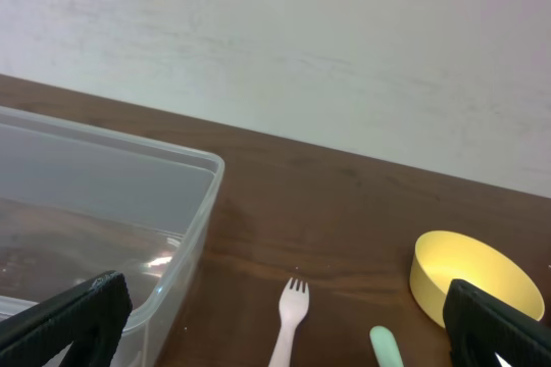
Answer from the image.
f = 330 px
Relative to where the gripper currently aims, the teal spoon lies three inches to the right and seven inches down.
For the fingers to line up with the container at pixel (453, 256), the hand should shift seven inches to the right.
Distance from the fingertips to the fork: eight inches.
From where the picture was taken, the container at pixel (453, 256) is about fourteen inches away.
